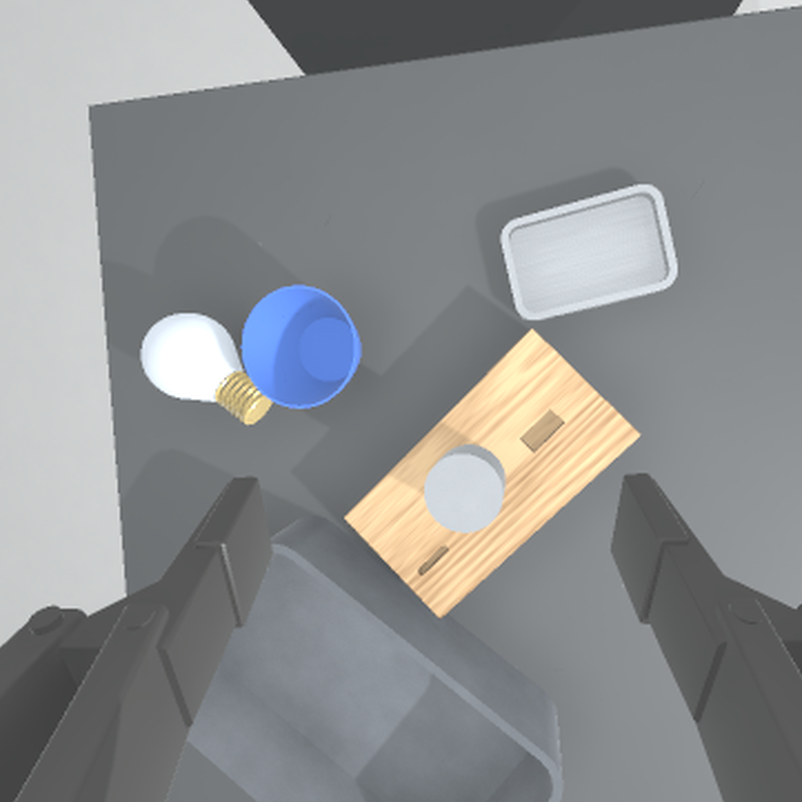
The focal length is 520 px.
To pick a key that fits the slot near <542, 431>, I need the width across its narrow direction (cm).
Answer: 1.2 centimeters
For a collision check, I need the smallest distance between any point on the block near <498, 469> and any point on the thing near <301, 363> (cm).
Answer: 5.5 centimeters
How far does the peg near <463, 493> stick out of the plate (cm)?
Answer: 3.3 centimeters
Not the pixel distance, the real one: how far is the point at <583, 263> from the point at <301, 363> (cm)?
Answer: 19.4 centimeters
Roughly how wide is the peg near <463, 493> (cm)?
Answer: 4.3 centimeters
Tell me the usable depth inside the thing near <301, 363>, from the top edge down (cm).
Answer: 4.8 centimeters
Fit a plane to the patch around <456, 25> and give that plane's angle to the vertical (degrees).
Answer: 0°
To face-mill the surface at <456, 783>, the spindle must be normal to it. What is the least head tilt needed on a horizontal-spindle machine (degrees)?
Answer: 90°
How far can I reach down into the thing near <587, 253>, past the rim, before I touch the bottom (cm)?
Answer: 0.8 centimeters
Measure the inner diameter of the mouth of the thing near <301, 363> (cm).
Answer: 6.8 centimeters
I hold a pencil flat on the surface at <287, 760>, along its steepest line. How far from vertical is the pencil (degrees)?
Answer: 0°
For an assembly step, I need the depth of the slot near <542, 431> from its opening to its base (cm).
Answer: 0.9 centimeters
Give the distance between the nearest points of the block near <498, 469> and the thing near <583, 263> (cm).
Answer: 0.6 centimeters
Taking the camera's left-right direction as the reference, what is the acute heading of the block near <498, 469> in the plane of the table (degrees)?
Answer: 46°
